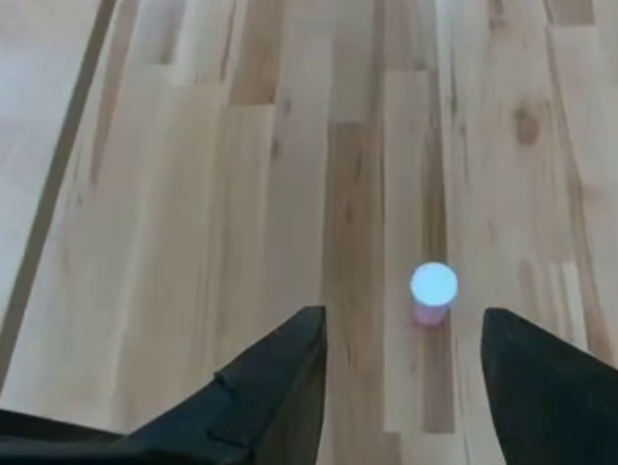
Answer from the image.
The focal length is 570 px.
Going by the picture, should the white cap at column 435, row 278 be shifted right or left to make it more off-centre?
right

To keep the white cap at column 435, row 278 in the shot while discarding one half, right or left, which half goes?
left

